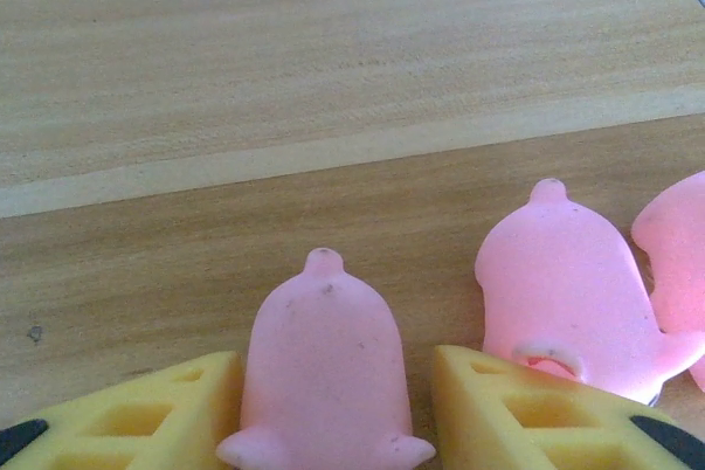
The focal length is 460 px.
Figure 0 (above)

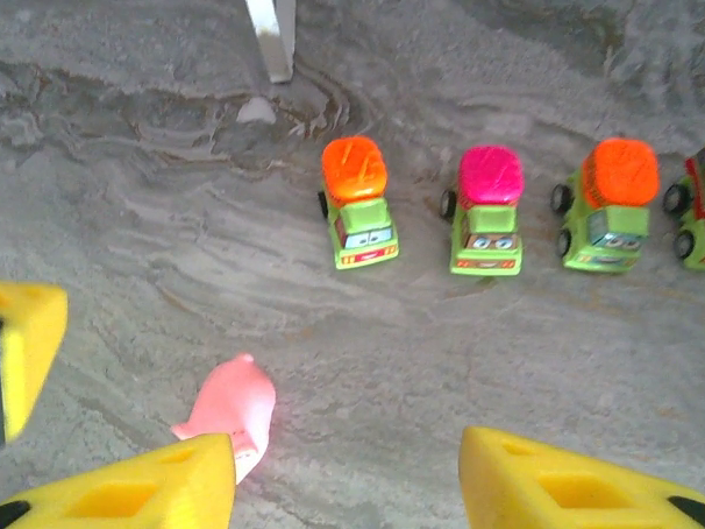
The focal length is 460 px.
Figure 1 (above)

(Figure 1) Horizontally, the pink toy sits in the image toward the left.
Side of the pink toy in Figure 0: right.
